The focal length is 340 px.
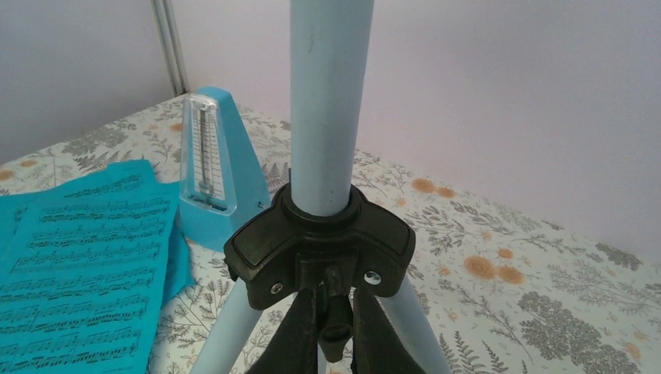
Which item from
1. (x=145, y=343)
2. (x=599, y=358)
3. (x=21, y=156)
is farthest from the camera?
(x=21, y=156)

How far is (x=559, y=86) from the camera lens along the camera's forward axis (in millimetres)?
436

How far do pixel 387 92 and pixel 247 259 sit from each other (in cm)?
52.2

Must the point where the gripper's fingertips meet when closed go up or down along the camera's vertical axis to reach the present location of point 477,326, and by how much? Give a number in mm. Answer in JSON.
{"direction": "down", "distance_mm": 126}

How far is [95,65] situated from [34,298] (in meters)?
0.492

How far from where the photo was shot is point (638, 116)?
409 millimetres

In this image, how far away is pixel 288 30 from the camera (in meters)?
0.613

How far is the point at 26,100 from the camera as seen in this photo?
1.947 ft

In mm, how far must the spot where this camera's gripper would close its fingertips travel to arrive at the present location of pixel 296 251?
22

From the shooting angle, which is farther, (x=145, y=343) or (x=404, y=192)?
(x=404, y=192)

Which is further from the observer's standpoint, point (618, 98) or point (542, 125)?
point (542, 125)

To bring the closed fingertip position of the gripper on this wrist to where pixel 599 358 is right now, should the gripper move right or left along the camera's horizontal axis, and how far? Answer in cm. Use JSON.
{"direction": "right", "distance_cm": 29.5}

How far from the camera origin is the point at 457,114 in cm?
52.7

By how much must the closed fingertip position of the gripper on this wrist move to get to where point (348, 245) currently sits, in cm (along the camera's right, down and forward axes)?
(0.3, -1.6, 1.4)

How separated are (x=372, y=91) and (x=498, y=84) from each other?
0.657 feet

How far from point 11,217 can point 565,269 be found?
0.776 metres

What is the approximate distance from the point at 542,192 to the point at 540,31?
236 millimetres

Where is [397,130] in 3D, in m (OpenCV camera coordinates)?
(0.118, -0.106, 0.598)

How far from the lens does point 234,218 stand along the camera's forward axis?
1.399 ft

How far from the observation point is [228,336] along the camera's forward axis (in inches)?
4.32

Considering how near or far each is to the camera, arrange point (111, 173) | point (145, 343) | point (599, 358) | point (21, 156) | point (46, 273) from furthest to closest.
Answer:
point (21, 156) → point (111, 173) → point (46, 273) → point (599, 358) → point (145, 343)

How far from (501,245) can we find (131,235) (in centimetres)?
52.5

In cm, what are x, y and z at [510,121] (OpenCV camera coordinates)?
(26.3, -10.2, 49.1)

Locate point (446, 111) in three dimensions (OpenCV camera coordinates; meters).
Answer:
(0.183, -0.126, 0.534)

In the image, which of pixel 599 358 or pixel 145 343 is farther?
pixel 599 358

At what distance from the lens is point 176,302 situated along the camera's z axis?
1.266ft

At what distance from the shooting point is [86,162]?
1.882 feet
